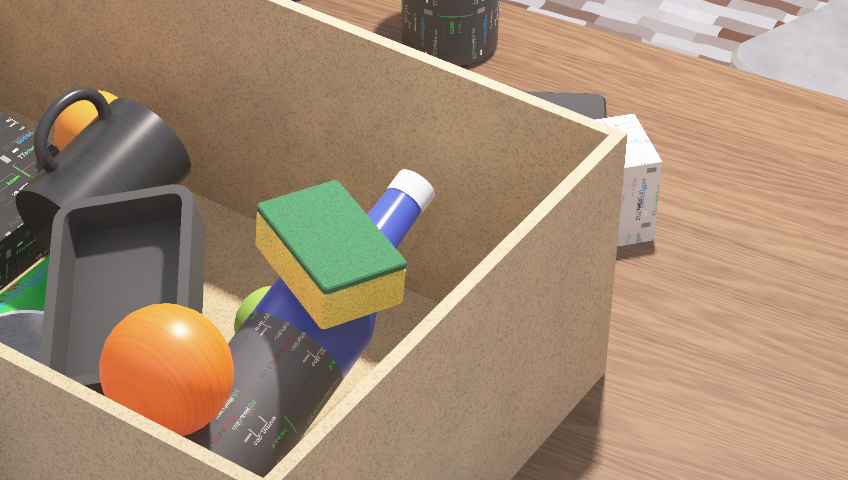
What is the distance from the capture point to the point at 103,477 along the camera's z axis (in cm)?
123.5

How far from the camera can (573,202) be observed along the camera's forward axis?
4.483 ft

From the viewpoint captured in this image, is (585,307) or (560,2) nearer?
(585,307)

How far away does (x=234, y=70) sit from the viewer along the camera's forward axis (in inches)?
62.36

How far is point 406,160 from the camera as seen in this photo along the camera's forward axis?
5.015ft

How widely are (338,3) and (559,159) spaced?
0.530 metres

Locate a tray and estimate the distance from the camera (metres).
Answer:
[117,270], 1.437 metres

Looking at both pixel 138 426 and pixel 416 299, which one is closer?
pixel 138 426

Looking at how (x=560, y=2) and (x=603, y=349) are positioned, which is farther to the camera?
(x=560, y=2)

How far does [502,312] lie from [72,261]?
1.029 ft

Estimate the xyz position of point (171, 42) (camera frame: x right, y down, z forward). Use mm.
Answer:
(-194, -152, 1609)

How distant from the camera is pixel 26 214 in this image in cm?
152.4

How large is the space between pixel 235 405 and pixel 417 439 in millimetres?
125

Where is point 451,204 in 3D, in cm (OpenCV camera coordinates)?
(2.0, -2.6, 152.7)

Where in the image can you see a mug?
(99, 158)

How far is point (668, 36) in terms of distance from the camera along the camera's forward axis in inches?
129.85

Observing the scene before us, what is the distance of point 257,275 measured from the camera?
5.306ft

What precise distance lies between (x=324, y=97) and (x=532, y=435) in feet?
0.967

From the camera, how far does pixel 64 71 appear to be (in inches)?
67.16
